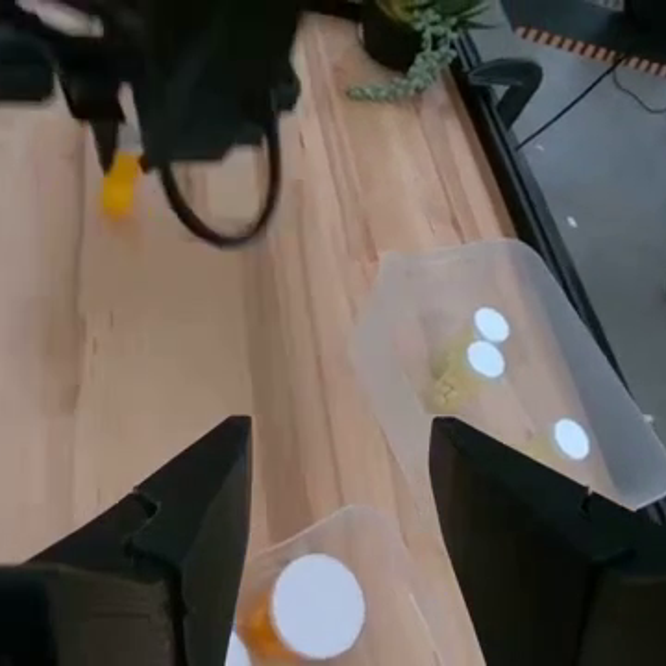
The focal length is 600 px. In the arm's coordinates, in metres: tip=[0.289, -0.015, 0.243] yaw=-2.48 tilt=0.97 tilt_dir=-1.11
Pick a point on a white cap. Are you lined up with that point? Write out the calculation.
White cap: at (319, 602)
Spot straight below the gripper: (179, 629)
Gap right in the picture: about 0.055 m
Gap up in the picture: about 0.004 m
Picture right, in the arm's axes = (cos(yaw), sin(yaw)) = (cos(-2.48), sin(-2.48)) = (-0.789, -0.614)
Picture up, in the arm's axes = (-sin(yaw), cos(yaw)) = (0.614, -0.789)
Move = gap right * picture right + gap up * picture up = 0.055 * (-0.789, -0.614) + 0.004 * (0.614, -0.789) = (-0.041, -0.037) m
Goal = tip + move = (0.289, -0.015) + (-0.041, -0.037) = (0.248, -0.052) m
Distance to move = sqrt((-0.041)^2 + (-0.037)^2) = 0.055 m
Lined up (within 0.02 m)? 0.055 >= 0.02, so no
